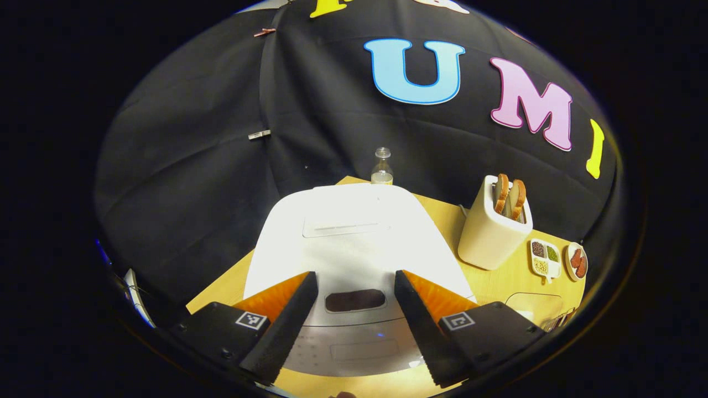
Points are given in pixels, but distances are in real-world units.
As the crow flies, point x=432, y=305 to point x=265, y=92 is 90 cm.
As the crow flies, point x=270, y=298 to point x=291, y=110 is 76 cm.
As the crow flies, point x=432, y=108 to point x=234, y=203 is 88 cm.
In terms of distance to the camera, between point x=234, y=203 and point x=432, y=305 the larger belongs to point x=234, y=203.
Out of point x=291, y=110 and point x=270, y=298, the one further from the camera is point x=291, y=110.
